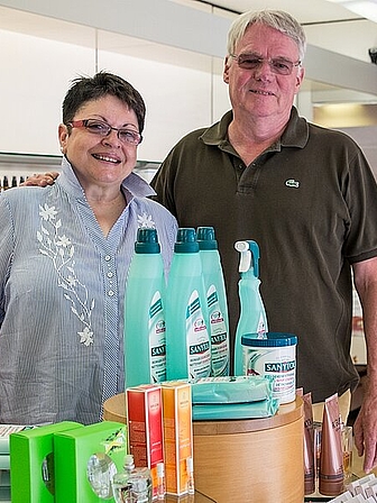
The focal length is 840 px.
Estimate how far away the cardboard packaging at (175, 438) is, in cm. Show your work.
Endpoints: (176, 381), (179, 496)
Physical size ≈ 18.4 cm
Size in pixels = √((179 − 176)² + (496 − 381)²) = 115 px
Distance = focal length × physical size ÷ size in pixels = 840 × 18.4 ÷ 115 = 134.4 cm
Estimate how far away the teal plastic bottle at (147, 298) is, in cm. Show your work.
Endpoints: (145, 227), (144, 384)
Physical size ≈ 28.4 cm
Size in pixels = √((145 − 144)² + (384 − 227)²) = 157 px
Distance = focal length × physical size ÷ size in pixels = 840 × 28.4 ÷ 157 = 151.9 cm
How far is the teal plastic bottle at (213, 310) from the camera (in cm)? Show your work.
Endpoints: (207, 226), (223, 376)
Physical size ≈ 29.0 cm
Size in pixels = √((223 − 207)² + (376 − 226)²) = 151 px
Distance = focal length × physical size ÷ size in pixels = 840 × 29.0 ÷ 151 = 161.3 cm
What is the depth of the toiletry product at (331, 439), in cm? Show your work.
Endpoints: (334, 395), (333, 496)
Physical size ≈ 20.5 cm
Size in pixels = √((334 − 333)² + (496 − 395)²) = 101 px
Distance = focal length × physical size ÷ size in pixels = 840 × 20.5 ÷ 101 = 170.5 cm
